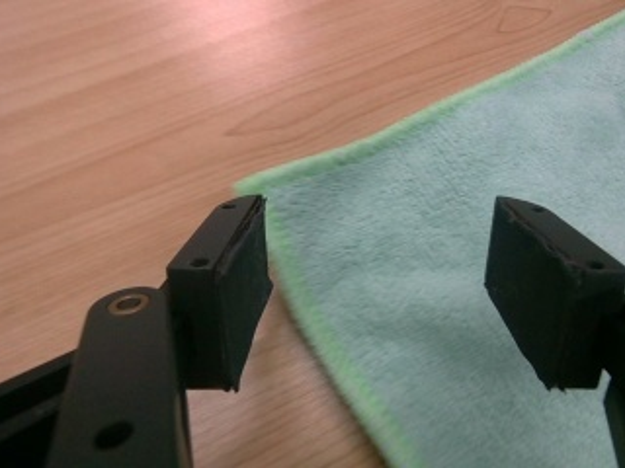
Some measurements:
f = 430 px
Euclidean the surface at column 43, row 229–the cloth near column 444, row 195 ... 129 millimetres
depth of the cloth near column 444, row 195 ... 137 millimetres
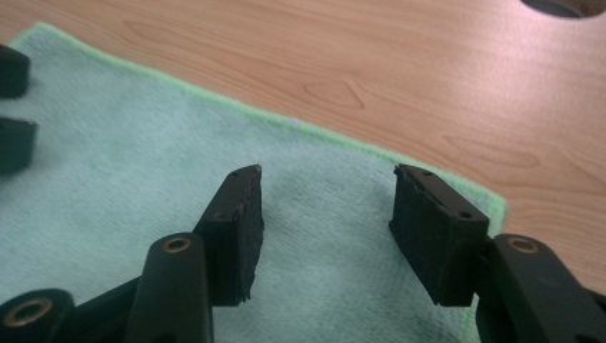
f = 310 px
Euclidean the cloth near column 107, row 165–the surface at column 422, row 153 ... 134 millimetres
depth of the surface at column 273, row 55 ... 166 millimetres
